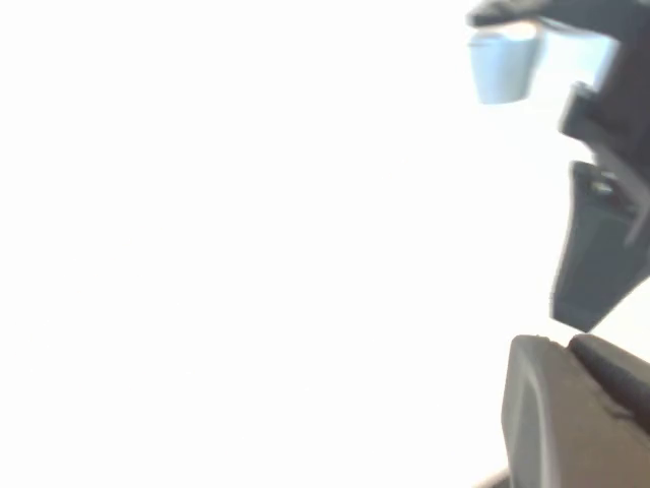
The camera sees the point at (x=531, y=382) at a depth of 9.6cm.
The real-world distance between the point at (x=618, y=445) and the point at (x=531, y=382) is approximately 2.1cm.
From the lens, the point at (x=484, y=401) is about 44.1cm away.
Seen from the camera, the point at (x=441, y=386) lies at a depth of 45.6cm.
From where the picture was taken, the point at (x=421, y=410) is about 44.4cm away.
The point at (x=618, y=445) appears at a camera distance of 7.6cm.
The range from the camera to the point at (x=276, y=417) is 45.5cm.
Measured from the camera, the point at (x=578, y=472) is 7.0cm away.
